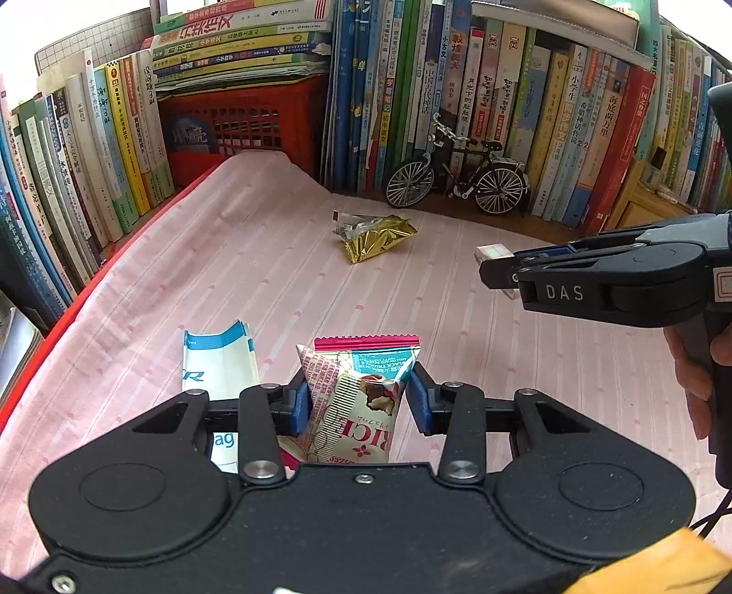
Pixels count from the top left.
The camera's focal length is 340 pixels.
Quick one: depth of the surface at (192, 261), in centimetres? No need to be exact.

About 30 centimetres.

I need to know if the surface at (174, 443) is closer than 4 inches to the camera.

Yep.

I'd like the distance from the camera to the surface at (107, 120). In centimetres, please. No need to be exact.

About 27 centimetres.

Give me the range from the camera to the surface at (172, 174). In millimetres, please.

About 413 millimetres.

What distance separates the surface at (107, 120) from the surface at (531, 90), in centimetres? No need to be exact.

About 48 centimetres.

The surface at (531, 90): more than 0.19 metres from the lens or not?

Yep.

